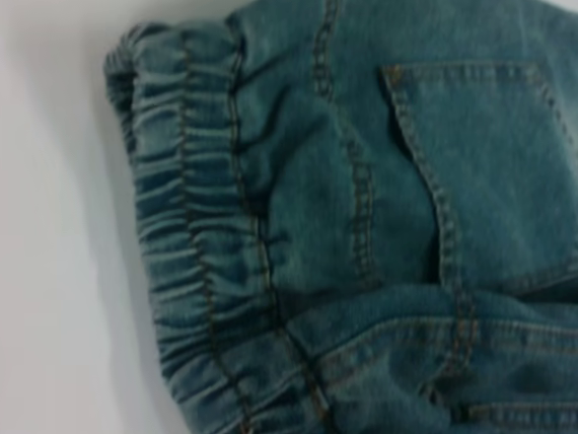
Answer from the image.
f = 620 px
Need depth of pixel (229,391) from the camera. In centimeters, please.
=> 19.7 centimeters, roughly.
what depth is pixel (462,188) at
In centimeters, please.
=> About 27.2 centimeters.
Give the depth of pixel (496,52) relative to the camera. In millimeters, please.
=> Maybe 307 millimeters.
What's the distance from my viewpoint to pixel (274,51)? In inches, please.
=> 8.6 inches.
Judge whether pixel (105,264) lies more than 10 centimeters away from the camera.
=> Yes.
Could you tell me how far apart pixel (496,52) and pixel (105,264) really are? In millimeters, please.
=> That's roughly 216 millimeters.
